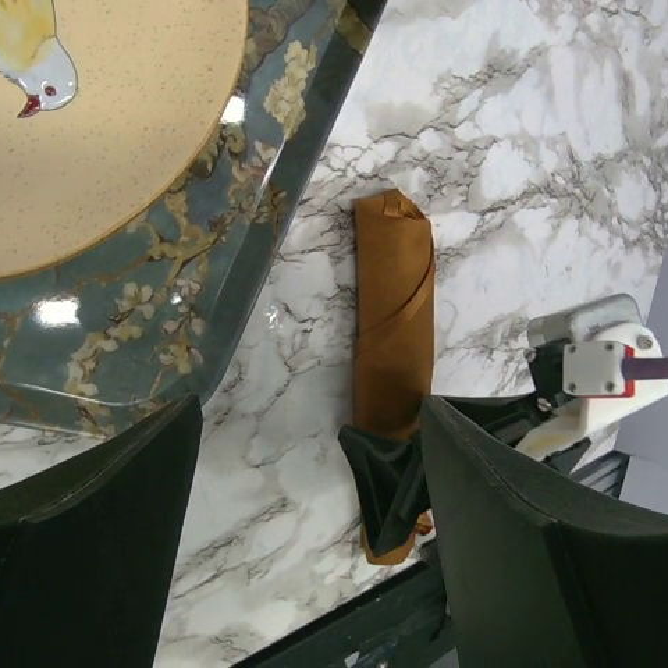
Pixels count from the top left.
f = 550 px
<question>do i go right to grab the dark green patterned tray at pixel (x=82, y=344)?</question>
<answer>Nope.</answer>
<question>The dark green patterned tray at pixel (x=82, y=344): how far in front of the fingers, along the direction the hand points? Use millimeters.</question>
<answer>About 67 millimeters.</answer>
